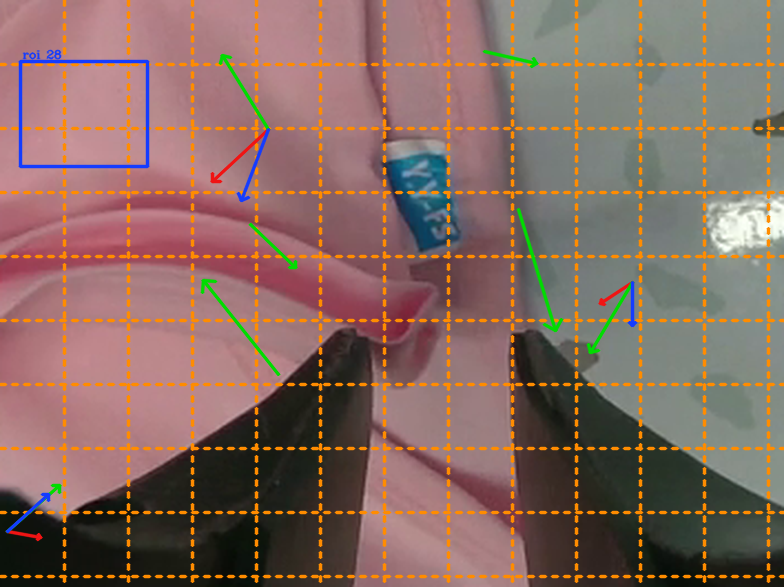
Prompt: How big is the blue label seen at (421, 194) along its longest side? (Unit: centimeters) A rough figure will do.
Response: 2 centimeters

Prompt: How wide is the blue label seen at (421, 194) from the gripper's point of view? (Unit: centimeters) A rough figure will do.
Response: 1 centimeter

